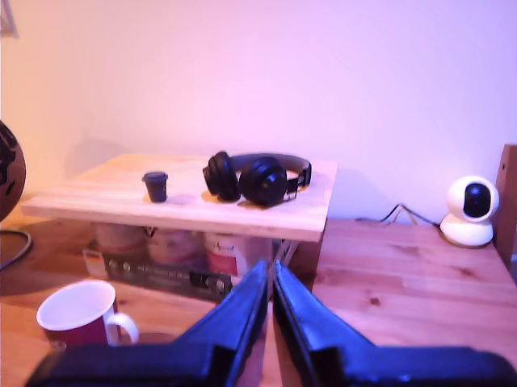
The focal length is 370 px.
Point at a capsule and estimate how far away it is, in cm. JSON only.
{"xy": [156, 186], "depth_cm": 53.5}
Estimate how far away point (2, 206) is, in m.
0.64
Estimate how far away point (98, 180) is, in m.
0.65
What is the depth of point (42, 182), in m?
0.96
